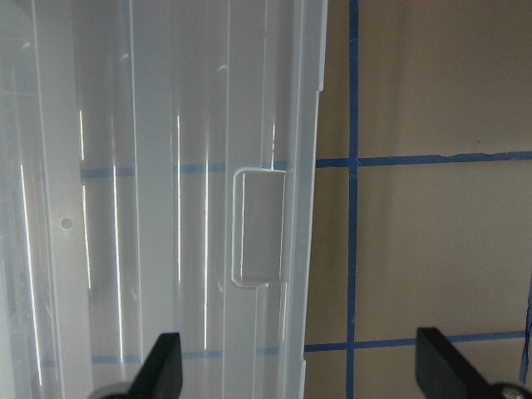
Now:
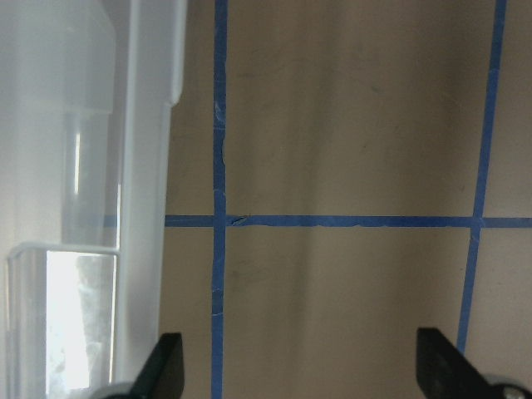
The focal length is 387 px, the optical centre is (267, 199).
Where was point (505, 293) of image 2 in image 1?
[386, 218]
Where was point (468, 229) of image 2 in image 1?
[347, 168]
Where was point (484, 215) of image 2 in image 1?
[359, 156]
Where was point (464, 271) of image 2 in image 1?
[347, 202]
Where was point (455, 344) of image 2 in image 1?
[348, 261]
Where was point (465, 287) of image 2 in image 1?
[350, 214]
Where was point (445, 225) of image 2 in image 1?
[327, 166]
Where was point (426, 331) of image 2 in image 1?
on the gripper
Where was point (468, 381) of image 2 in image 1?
on the gripper
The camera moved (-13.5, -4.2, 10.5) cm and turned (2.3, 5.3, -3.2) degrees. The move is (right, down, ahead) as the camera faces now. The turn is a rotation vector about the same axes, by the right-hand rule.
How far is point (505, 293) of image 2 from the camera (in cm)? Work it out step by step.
Match in image 1: (386, 218)
Lens distortion: small
With the camera's turn undone = (386, 218) rotated by (-2.3, -5.3, 3.2) degrees = (346, 238)
Disparity in x = 346 - 505 = -159 px
Pixels from centre = 346 - 267 = 79 px
Depth = (focal length * move right - pixels from centre * move ahead) / disparity = (387 * (-13.5) - 79 * 10.5) / (-159) = (-5224.5 - 829.5) / (-159) = -6054 / (-159) = 38.1 cm
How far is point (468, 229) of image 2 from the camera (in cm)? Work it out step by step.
Match in image 1: (347, 168)
Lens distortion: small
With the camera's turn undone = (347, 168) rotated by (-2.3, -5.3, 3.2) degrees = (311, 187)
Disparity in x = 311 - 468 = -157 px
Pixels from centre = 311 - 267 = 44 px
Depth = (focal length * move right - pixels from centre * move ahead) / disparity = (387 * (-13.5) - 44 * 10.5) / (-157) = (-5224.5 - 462) / (-157) = -5686.5 / (-157) = 36.2 cm
